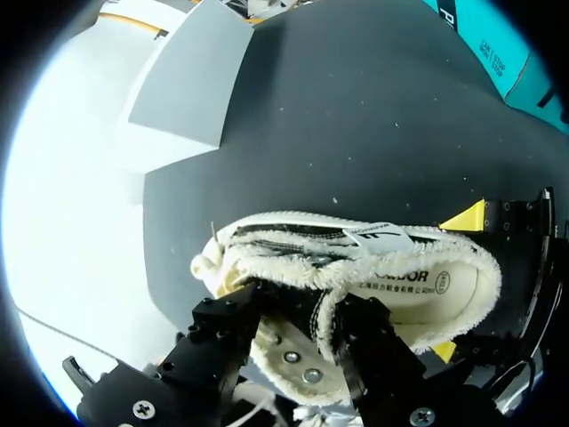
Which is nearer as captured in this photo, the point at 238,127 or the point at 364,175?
the point at 364,175

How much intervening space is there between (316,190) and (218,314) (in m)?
0.133

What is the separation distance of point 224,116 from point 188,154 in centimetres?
8.9

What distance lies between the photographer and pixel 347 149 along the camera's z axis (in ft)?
0.513

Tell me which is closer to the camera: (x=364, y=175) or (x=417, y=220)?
(x=417, y=220)

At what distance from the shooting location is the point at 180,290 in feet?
1.004

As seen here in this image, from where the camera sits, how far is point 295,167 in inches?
7.18

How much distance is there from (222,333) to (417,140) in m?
0.189

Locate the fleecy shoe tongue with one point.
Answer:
[307,298]

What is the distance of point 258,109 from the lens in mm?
210

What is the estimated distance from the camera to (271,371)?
0.262 ft

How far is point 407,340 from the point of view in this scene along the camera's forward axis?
8.5cm

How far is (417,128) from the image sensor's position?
0.401ft

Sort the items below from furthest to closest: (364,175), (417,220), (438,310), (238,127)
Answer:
(238,127)
(364,175)
(417,220)
(438,310)

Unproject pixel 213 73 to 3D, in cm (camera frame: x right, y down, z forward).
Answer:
(-11.2, -21.5, 19.8)

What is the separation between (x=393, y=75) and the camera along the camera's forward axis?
0.415 ft

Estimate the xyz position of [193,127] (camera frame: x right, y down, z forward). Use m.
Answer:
(-0.125, -0.118, 0.199)

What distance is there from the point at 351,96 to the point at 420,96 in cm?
7.2
